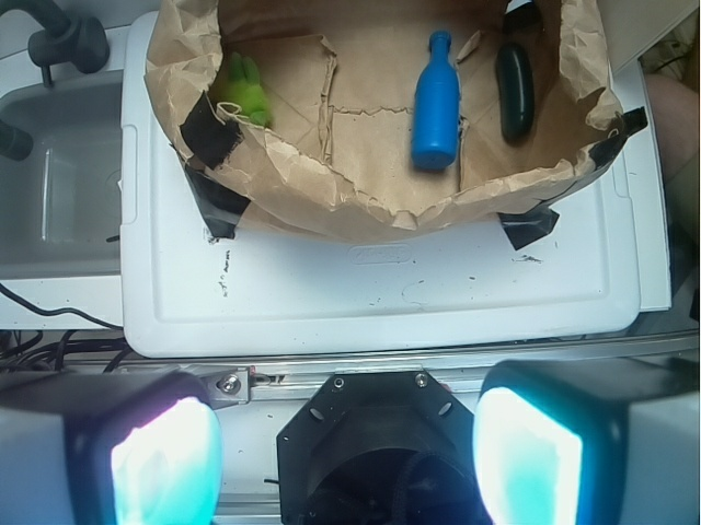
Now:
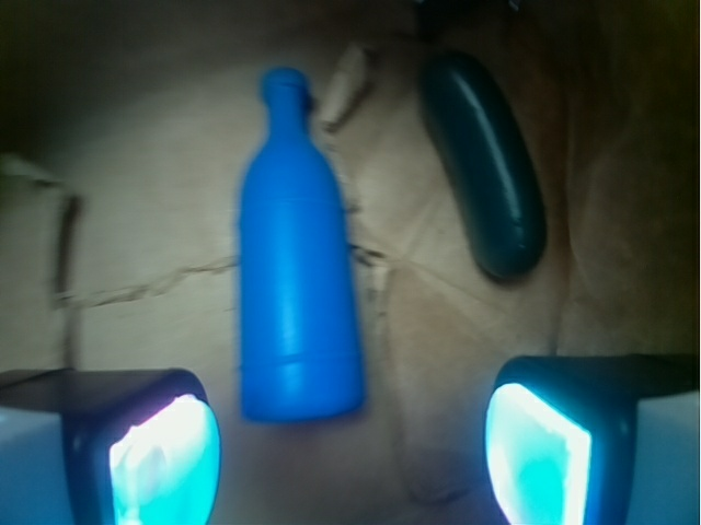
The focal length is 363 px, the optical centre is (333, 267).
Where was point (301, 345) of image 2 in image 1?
[439, 132]
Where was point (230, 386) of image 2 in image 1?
[393, 157]
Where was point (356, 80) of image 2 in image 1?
[473, 45]
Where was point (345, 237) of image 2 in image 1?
[457, 104]
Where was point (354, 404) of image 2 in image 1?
[452, 155]
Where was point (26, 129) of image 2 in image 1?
[313, 25]
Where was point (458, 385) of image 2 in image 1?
[483, 175]
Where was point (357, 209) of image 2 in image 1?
[460, 99]
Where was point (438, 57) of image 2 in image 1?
[509, 44]
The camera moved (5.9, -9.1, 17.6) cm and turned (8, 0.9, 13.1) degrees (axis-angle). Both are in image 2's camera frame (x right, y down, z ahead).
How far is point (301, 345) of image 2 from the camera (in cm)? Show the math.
In image 1: (439, 132)
Lens distortion: small
Corrected for the turn = (439, 132) rotated by (-8, -0.9, -13.1) degrees = (402, 169)
Parallax in y = 169 − 345 = -176 px
Pixels from centre = 169 − 267 = -98 px
Depth = (focal length × move down − pixels from centre × move ahead) ÷ parallax = (363 × (-9.1) − (-98) × 17.6) ÷ (-176) = (-3303.3 − (-1724.8)) ÷ (-176) = -1578.5 ÷ (-176) = 9.0 cm
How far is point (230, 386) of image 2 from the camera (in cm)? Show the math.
In image 1: (393, 157)
Lens distortion: small
Corrected for the turn = (393, 157) rotated by (-8, -0.9, -13.1) degrees = (365, 201)
Parallax in y = 201 − 386 = -185 px
Pixels from centre = 201 − 267 = -66 px
Depth = (focal length × move down − pixels from centre × move ahead) ÷ parallax = (363 × (-9.1) − (-66) × 17.6) ÷ (-185) = (-3303.3 − (-1161.6)) ÷ (-185) = -2141.7 ÷ (-185) = 11.6 cm
